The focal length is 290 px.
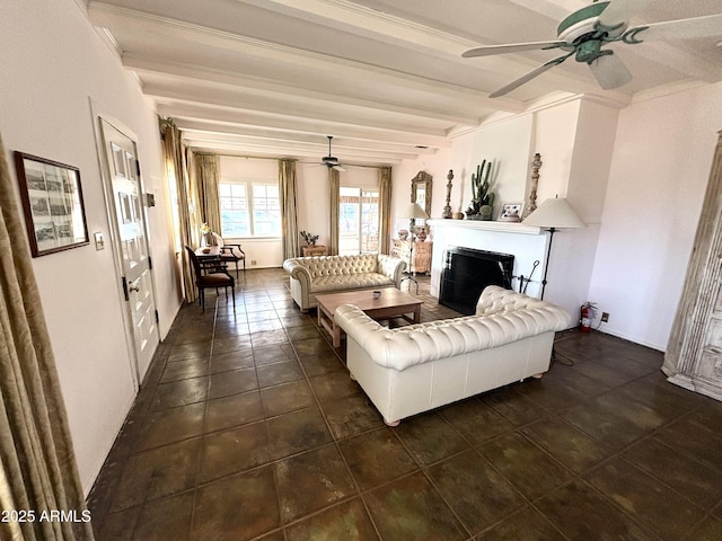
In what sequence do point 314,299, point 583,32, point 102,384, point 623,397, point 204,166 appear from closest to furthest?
point 583,32, point 102,384, point 623,397, point 314,299, point 204,166

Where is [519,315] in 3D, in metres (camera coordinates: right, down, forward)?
(1.37, 0.38, 2.53)

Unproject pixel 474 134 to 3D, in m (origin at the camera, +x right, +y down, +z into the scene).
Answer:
(1.78, -2.14, 4.61)

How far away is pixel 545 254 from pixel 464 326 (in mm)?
2074

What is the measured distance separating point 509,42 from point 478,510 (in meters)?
3.38

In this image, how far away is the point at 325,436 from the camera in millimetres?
2107

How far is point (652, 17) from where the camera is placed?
6.82ft

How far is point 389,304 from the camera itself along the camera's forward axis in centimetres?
368

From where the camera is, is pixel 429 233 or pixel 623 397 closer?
pixel 623 397

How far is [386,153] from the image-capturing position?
23.1 ft

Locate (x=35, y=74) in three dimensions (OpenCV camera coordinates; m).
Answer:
(-1.58, -0.95, 1.42)

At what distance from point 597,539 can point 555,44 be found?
2575 mm

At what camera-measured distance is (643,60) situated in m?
2.68

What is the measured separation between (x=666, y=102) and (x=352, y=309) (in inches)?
162

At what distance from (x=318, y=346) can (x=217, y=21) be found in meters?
3.08

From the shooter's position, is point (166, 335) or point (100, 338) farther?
point (166, 335)

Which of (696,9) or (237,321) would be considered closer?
(696,9)

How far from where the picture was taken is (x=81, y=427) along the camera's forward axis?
165cm

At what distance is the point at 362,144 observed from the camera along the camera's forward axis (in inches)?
240

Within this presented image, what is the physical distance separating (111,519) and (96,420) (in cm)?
58

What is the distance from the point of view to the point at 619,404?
8.27 ft

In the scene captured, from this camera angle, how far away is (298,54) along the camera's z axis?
2555mm

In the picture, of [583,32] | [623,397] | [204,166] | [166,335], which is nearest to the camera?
[583,32]
